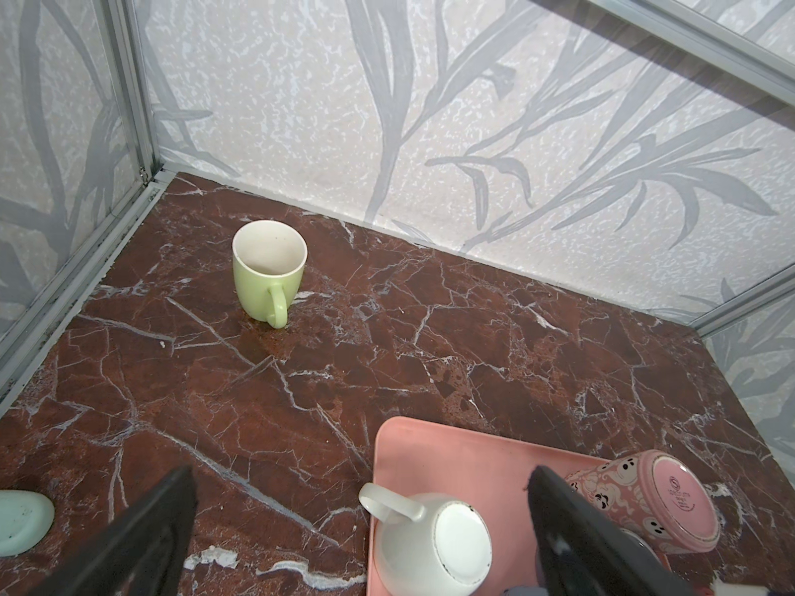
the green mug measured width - 7 centimetres
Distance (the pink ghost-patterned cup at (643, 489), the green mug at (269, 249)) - 47 centimetres
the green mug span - 11 centimetres
